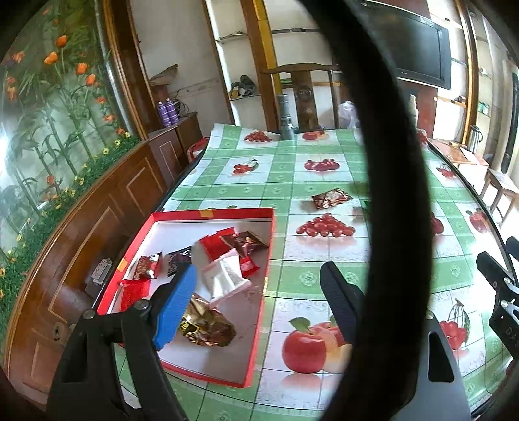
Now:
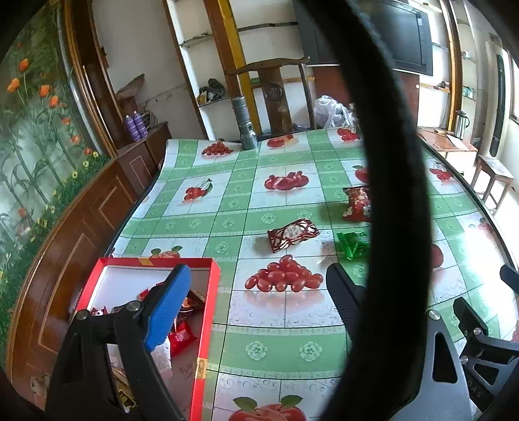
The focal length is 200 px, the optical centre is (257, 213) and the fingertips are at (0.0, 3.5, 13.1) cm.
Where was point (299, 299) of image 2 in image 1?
[339, 242]
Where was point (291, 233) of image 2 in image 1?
[331, 196]
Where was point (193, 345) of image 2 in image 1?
[256, 273]
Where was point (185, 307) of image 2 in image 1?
[249, 244]
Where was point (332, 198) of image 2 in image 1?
[358, 179]
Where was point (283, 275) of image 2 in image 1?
[325, 226]
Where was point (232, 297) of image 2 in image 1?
[287, 240]
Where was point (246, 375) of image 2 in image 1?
[300, 298]
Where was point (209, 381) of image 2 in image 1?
[267, 307]
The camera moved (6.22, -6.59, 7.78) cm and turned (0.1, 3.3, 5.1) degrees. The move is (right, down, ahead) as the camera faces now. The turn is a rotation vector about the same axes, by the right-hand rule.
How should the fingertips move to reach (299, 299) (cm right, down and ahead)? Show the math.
In image 1: (339, 242)
Lens distortion: too large to triangulate
Estimated depth ≈ 21.4 cm
Right of the camera ≈ 4.9 cm
Down from the camera ≈ 10.0 cm
Offset = (right, down, depth) − fingertips = (4.9, 10.0, 21.4) − (0.0, 3.5, 13.1) = (4.9, 6.5, 8.3) cm
If I closed now, would that point be between the fingertips? no
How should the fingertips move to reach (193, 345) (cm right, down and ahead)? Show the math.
In image 1: (256, 273)
Lens distortion: too large to triangulate
Estimated depth ≈ 17.9 cm
Right of the camera ≈ -7.1 cm
Down from the camera ≈ 14.7 cm
Offset = (right, down, depth) − fingertips = (-7.1, 14.7, 17.9) − (0.0, 3.5, 13.1) = (-7.1, 11.2, 4.8) cm
If I closed now, would that point be between the fingertips? no
